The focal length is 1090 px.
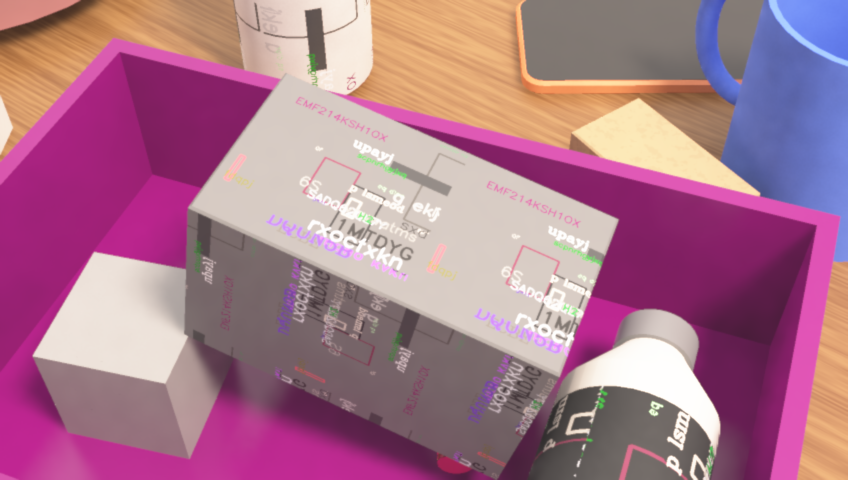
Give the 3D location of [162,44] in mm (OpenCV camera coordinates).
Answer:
(-139, -104, 579)

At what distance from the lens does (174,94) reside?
462mm

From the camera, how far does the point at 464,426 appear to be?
0.356m

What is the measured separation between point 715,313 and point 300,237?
0.194 metres

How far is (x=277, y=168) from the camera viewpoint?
1.109 ft

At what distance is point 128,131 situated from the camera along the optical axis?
1.570 ft

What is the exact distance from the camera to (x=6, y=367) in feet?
1.429

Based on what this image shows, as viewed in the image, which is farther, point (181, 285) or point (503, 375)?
point (181, 285)

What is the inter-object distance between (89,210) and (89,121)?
4.1cm

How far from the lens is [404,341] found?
33.2 centimetres

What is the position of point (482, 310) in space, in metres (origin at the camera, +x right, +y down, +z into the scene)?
(0.017, 0.021, 0.322)

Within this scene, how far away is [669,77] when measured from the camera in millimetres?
545

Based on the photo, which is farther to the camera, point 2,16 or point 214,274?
point 2,16

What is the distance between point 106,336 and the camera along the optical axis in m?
0.384

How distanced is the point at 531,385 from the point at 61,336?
17.1 cm

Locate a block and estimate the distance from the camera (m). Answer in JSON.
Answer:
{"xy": [130, 358], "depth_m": 0.378}

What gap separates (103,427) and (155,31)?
0.258 m

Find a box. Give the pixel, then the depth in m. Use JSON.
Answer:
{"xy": [390, 273], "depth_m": 0.323}
